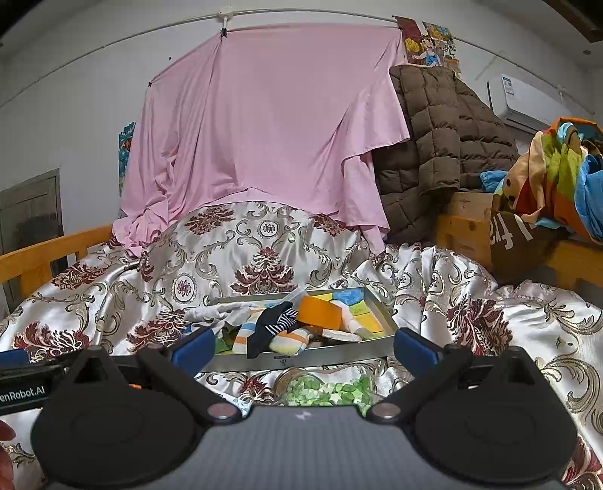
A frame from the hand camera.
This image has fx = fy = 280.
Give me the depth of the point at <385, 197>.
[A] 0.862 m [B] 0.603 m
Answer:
A
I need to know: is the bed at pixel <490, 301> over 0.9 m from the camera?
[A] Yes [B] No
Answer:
B
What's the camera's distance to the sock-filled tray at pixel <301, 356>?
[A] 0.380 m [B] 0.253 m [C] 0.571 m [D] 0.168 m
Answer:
A
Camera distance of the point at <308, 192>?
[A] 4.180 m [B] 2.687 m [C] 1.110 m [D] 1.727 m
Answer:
C
